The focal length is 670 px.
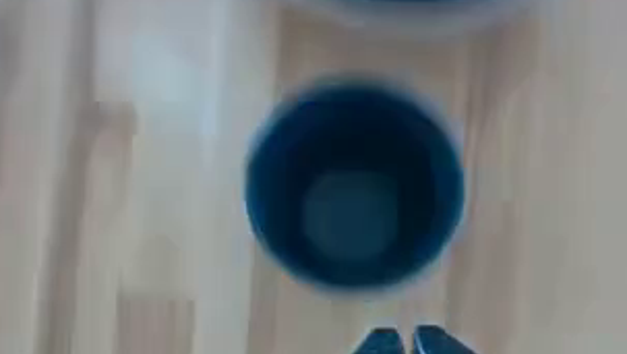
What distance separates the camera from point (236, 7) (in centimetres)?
39.7

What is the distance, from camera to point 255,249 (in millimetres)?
373

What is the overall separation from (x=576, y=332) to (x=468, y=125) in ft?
0.427

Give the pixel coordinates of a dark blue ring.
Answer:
(352,210)

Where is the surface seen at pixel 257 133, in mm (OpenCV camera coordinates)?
(-31, -23, 382)

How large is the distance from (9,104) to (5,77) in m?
0.016

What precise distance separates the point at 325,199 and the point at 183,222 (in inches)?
3.18

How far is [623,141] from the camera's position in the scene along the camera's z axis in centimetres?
37.6

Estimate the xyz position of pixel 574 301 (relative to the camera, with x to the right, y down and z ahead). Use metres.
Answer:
(0.145, 0.069, 0.362)

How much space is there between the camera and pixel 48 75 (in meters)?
0.395

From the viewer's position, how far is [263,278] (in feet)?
1.214

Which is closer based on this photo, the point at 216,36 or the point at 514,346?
the point at 514,346

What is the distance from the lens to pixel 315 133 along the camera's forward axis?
14.90 inches

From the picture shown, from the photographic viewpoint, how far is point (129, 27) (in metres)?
0.397

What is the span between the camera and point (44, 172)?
385 mm

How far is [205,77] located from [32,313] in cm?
16.4
